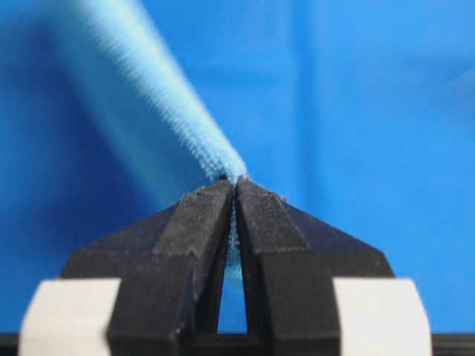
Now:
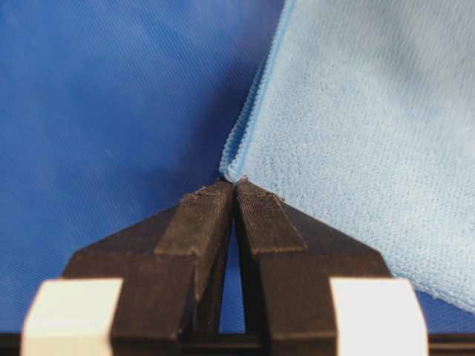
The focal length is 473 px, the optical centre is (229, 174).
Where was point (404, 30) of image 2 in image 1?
out of view
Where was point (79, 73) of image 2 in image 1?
out of view
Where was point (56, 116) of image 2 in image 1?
out of view
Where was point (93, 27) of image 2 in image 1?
out of view
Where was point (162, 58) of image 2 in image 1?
out of view
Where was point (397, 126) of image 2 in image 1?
out of view
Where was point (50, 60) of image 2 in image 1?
out of view
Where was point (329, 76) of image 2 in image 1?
out of view
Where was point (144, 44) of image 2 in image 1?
out of view
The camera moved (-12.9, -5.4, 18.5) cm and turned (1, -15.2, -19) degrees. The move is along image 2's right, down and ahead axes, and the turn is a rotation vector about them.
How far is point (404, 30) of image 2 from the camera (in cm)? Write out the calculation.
Match in image 1: out of view, so can't triangulate
Depth by eye: about 18.4 cm
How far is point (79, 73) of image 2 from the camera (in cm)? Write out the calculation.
Match in image 1: out of view, so can't triangulate
Depth by eye: about 21.0 cm
